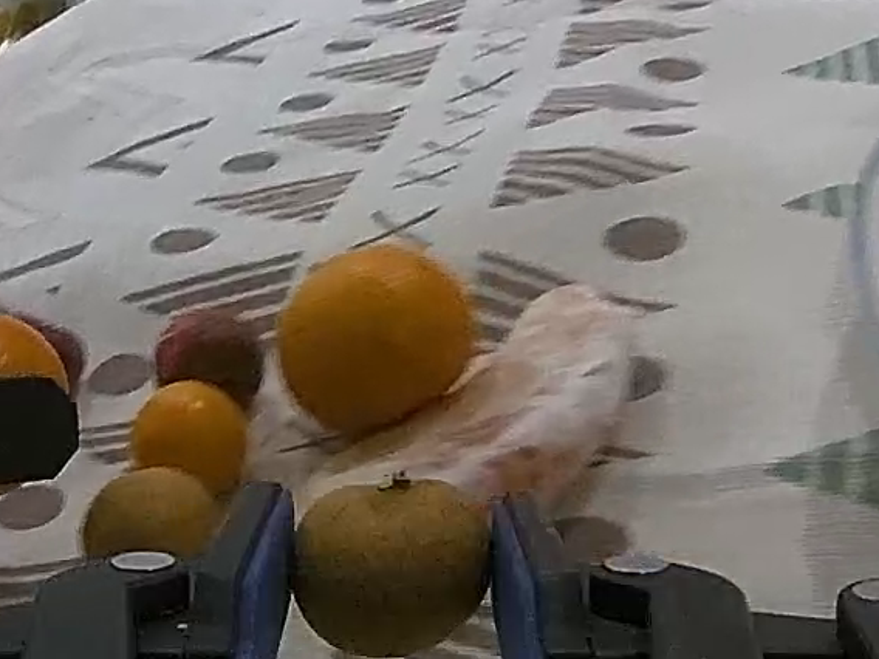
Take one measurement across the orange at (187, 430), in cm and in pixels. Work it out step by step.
Actual size ~ 2.3 cm
Edge pixels: (138, 413), (244, 450)
Size in pixels = sqrt((244 - 138)**2 + (450 - 413)**2) = 112 px
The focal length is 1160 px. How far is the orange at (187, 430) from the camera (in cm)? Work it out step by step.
Distance from the camera = focal length * actual size / size in pixels = 1160 * 2.3 / 112 = 23.8 cm
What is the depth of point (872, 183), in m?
0.212
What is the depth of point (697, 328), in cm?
24.5
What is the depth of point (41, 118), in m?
0.444
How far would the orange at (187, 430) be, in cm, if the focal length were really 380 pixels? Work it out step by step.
Distance from the camera = focal length * actual size / size in pixels = 380 * 2.3 / 112 = 7.8 cm
